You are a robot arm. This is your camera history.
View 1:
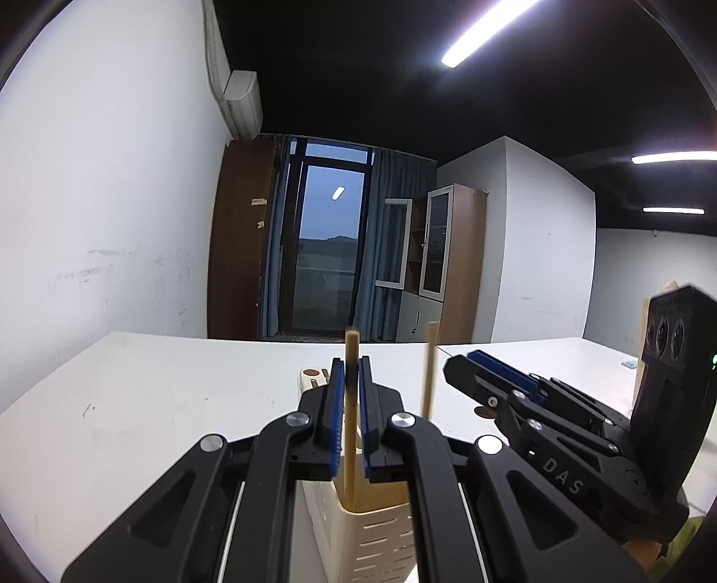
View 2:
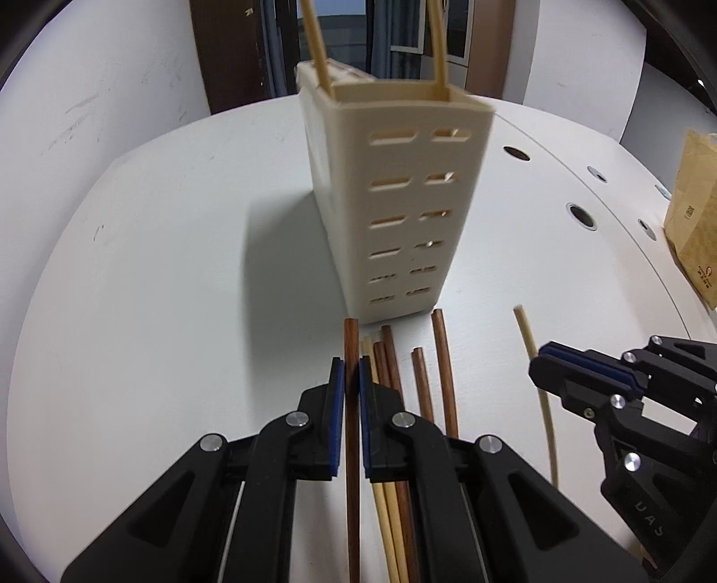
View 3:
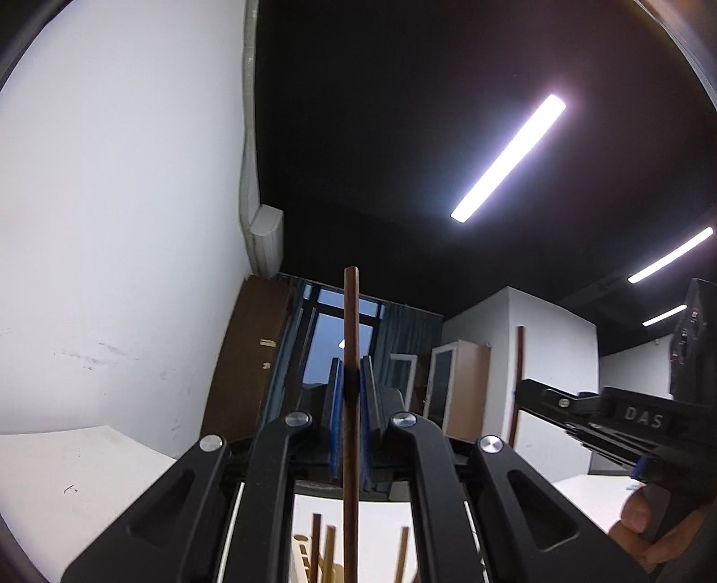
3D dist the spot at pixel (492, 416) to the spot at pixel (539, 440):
1.9 feet.
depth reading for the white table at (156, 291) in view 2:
0.8 feet.
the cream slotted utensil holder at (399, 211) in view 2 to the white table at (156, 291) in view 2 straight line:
0.9 feet.
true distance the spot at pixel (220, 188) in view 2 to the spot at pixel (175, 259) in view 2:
0.4 feet.
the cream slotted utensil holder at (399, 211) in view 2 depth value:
0.4 feet.
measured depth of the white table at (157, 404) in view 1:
1.3 feet.
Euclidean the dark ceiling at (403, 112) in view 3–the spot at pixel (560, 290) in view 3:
7.9 feet.
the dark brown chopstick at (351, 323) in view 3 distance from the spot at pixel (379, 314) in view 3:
11.5 feet.
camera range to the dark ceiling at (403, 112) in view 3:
4.3 feet.
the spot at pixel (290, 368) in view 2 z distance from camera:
0.7 feet.
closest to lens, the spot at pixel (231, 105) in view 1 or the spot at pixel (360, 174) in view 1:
The spot at pixel (231, 105) in view 1.
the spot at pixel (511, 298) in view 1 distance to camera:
7.1 feet.
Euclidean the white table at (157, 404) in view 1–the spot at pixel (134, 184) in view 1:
2.8 feet.
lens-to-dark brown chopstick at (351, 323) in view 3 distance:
0.4 feet.
